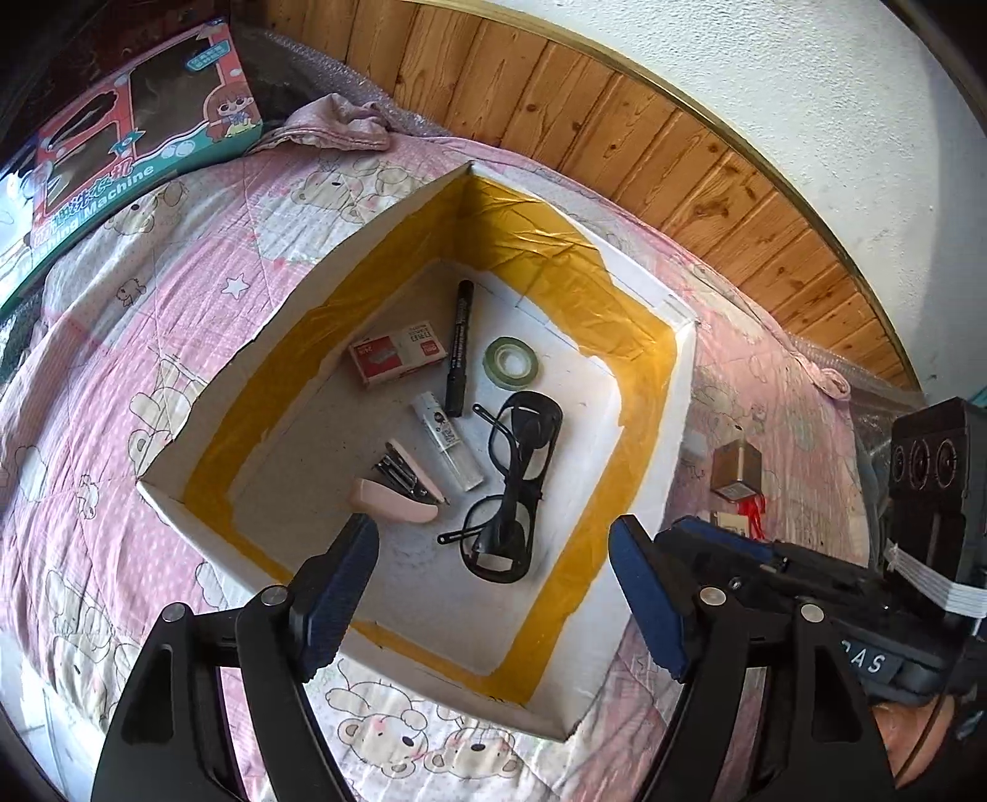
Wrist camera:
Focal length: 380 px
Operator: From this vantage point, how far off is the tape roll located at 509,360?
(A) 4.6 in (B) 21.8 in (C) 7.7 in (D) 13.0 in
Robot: D
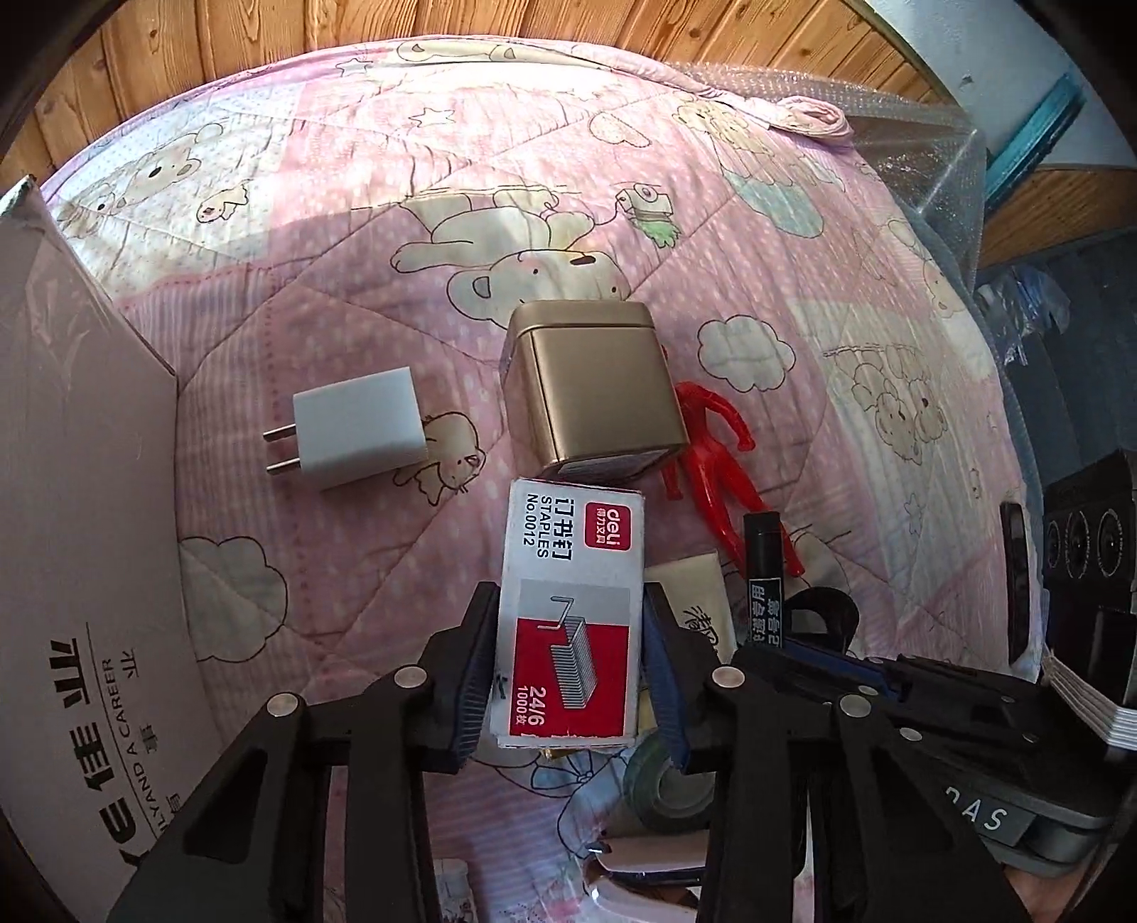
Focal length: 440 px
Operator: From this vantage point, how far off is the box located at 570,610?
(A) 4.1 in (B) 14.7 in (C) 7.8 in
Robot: A
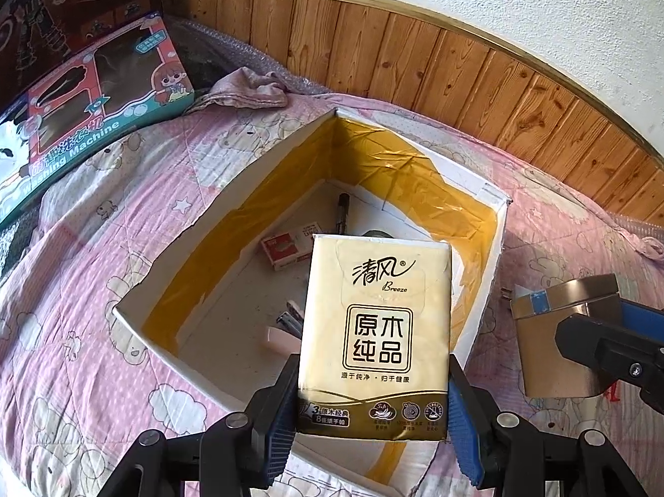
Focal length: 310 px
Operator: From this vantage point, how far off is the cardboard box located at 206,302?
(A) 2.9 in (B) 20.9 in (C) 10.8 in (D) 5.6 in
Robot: C
